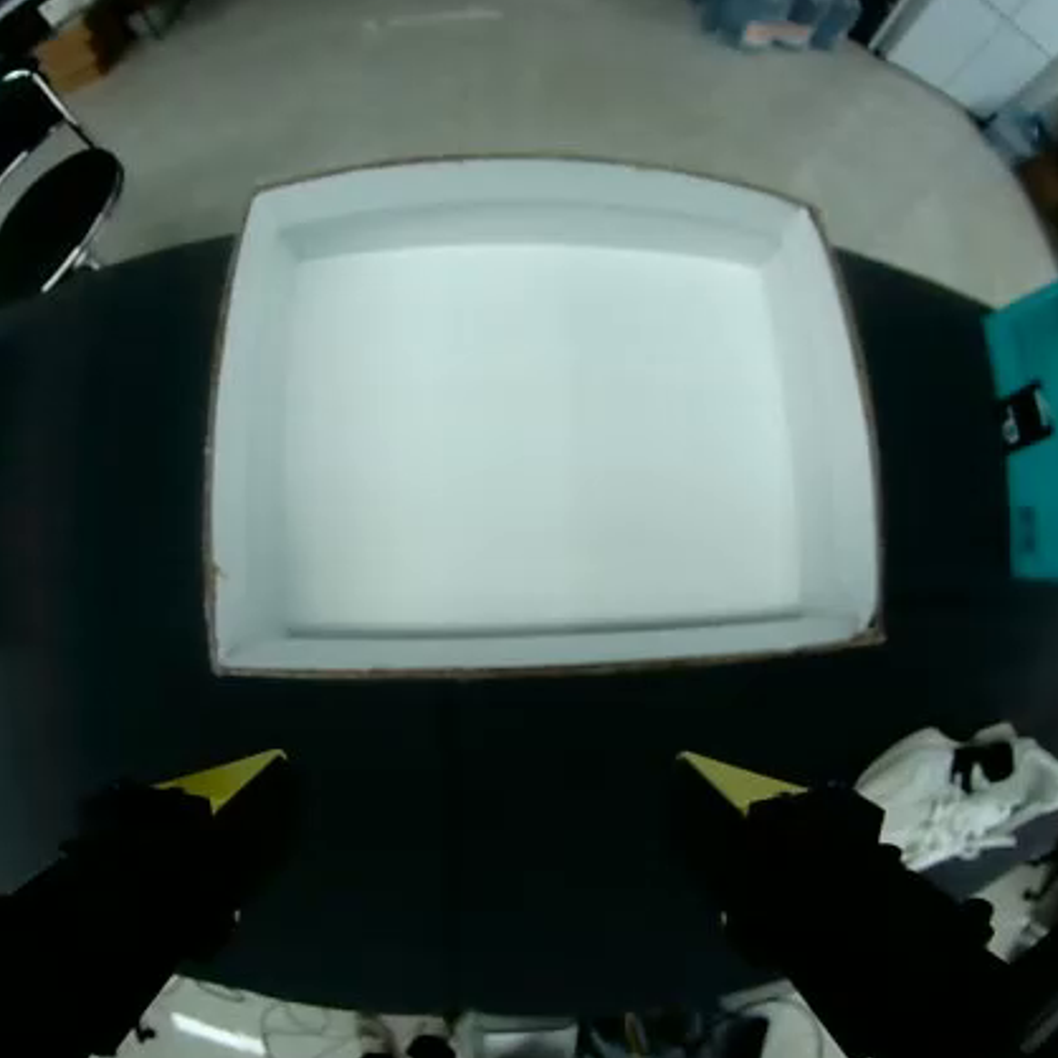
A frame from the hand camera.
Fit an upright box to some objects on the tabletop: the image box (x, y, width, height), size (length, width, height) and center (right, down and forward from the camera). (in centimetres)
1. large white open box: [208, 159, 670, 517]; [38.6, 30.9, 8.6]; [1.9, -7.9, 31.4] cm

